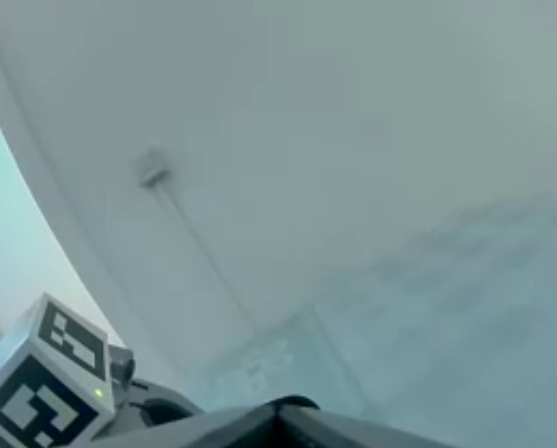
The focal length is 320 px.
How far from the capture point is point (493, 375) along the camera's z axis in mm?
226

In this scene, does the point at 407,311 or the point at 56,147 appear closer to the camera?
the point at 407,311

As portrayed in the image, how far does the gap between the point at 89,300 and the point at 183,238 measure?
0.710 meters

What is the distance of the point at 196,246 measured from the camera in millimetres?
906

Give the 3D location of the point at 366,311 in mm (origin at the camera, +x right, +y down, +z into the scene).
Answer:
(137, 134, 479)

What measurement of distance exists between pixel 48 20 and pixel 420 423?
53.62 inches

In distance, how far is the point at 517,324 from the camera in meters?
0.260

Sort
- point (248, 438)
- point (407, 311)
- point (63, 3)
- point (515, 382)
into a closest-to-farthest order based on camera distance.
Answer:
1. point (248, 438)
2. point (515, 382)
3. point (407, 311)
4. point (63, 3)

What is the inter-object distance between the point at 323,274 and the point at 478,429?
72.2 cm

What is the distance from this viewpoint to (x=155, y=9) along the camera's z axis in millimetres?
854

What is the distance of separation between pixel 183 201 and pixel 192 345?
432 millimetres

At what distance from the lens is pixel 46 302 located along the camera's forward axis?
7.46 inches

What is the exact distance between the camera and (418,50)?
860 millimetres

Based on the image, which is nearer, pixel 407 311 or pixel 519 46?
pixel 407 311

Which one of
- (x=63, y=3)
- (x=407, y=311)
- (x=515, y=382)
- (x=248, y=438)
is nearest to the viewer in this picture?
(x=248, y=438)

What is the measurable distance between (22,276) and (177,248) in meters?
0.959

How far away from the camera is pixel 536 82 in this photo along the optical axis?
0.861 metres

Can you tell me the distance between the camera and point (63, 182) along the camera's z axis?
0.893m

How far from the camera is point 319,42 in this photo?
86.1cm

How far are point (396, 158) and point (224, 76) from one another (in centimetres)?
53.5

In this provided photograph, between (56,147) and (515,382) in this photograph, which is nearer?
(515,382)

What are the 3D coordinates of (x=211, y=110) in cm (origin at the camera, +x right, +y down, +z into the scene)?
(-18.5, -31.6, 87.9)

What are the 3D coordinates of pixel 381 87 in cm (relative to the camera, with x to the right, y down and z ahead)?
(29.1, -39.2, 87.0)
